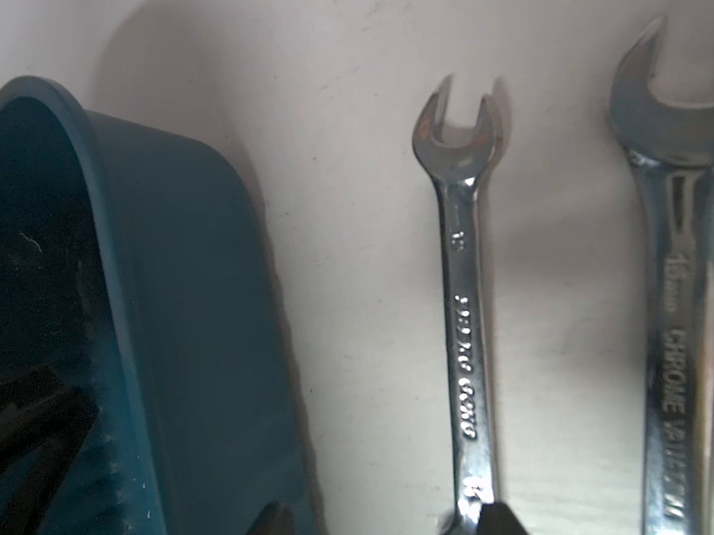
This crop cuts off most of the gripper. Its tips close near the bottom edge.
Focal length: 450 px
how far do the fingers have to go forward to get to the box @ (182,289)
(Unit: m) Around 0.055 m forward.
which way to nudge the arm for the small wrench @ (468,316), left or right The small wrench @ (468,316)? right.
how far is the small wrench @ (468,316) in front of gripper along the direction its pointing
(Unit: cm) 5.0 cm.
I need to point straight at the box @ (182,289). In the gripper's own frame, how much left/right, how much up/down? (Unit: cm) You'd move 5.9 cm to the left and 2.3 cm up.
